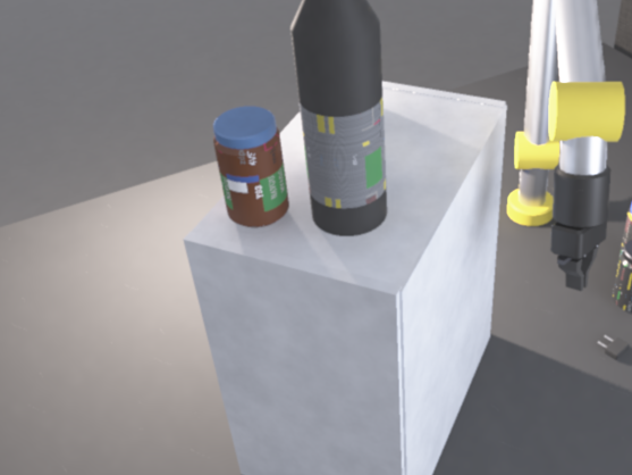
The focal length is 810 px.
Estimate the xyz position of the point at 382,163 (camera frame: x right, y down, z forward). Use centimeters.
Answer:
(7.3, -8.1, 87.7)

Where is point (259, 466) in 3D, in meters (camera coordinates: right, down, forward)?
(-0.082, 0.331, 1.180)

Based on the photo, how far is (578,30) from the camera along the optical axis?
0.99 m

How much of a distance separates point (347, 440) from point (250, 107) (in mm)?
438

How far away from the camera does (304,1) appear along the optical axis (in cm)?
77.2

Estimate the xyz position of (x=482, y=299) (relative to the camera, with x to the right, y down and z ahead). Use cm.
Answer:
(25.9, 9.6, 124.9)

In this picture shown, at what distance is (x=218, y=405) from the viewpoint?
1.32 m

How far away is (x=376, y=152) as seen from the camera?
855 millimetres

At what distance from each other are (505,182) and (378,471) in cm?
85.6

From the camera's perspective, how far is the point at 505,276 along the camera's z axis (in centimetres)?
149.6

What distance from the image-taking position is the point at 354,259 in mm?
878

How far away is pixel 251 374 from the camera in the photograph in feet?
3.41

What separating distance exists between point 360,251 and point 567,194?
0.28 metres

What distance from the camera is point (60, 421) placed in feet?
4.36

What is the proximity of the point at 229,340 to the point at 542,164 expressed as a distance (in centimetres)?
78.0

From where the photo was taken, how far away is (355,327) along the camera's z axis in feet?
2.92
